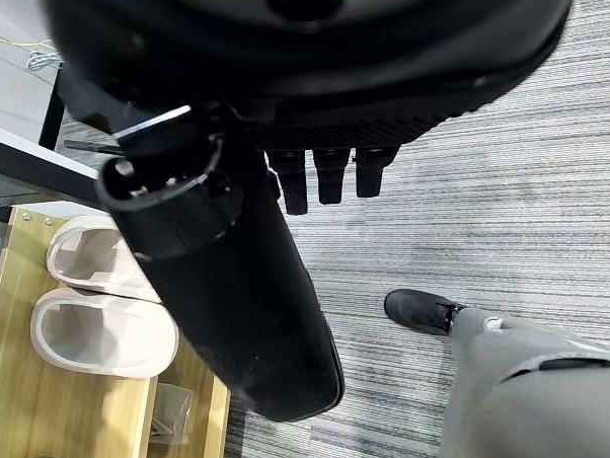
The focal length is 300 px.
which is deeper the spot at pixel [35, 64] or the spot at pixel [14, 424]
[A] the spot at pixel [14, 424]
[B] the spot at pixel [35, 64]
[B]
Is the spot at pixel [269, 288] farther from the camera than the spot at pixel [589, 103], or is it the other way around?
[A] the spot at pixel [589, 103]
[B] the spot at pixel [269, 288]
[A]
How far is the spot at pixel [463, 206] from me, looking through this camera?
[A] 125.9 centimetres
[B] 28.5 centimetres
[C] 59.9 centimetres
[C]
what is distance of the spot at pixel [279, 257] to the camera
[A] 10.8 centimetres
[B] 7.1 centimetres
[B]
